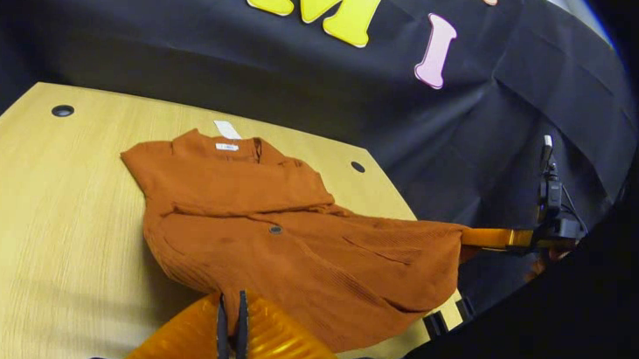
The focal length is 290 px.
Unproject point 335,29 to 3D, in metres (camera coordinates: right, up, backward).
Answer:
(0.070, 0.436, -0.635)

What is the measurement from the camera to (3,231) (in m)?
0.179

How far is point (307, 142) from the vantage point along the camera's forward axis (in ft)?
2.797

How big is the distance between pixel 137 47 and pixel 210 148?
33.3cm

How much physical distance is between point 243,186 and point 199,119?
0.966 ft

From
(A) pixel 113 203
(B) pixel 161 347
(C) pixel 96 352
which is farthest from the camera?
(A) pixel 113 203

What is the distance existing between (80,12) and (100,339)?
0.711 metres

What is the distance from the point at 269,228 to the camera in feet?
1.474

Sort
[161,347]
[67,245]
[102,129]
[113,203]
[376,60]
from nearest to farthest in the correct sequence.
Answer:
[161,347], [67,245], [113,203], [102,129], [376,60]

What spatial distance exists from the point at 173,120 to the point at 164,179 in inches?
9.94

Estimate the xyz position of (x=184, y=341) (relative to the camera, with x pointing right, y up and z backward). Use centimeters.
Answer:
(-4.5, -7.1, -8.1)

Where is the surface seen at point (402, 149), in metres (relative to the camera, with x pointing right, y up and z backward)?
(0.338, 0.130, -1.085)

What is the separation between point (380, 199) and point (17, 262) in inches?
32.84

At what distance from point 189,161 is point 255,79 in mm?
324

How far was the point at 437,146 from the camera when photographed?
1.128 metres

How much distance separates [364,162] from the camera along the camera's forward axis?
3.154ft

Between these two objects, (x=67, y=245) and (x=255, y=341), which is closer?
(x=255, y=341)

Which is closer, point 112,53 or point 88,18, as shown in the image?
point 88,18

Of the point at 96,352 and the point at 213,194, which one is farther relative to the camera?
the point at 213,194

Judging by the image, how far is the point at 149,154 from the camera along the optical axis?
443mm

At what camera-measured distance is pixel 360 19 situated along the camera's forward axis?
63.6cm

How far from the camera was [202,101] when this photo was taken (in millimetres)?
659

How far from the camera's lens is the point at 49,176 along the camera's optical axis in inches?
11.38
